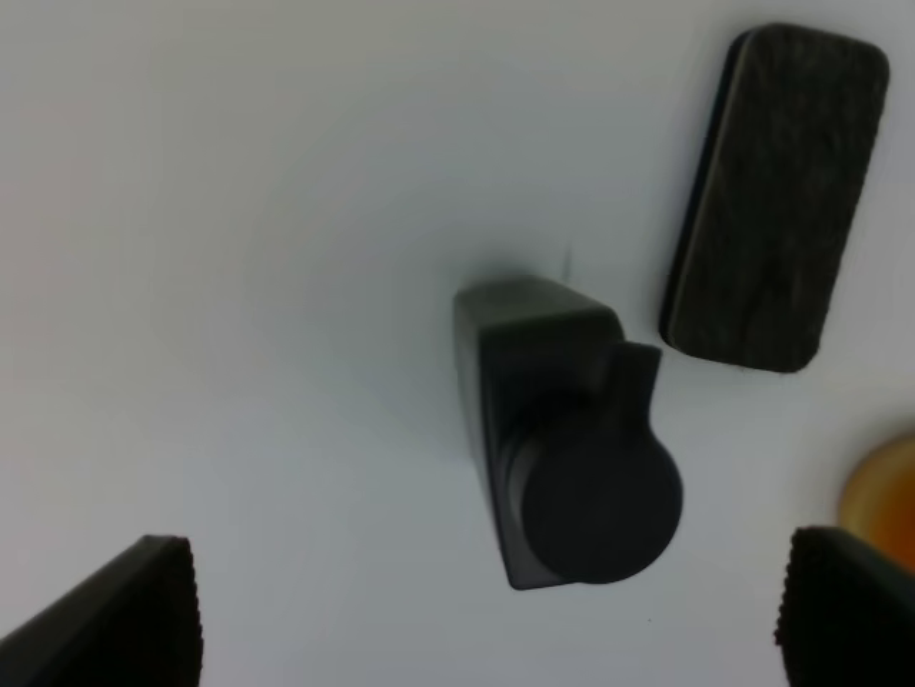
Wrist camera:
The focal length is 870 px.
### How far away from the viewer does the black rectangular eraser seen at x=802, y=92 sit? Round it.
28 centimetres.

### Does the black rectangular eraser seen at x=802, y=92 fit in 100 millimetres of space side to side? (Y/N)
Y.

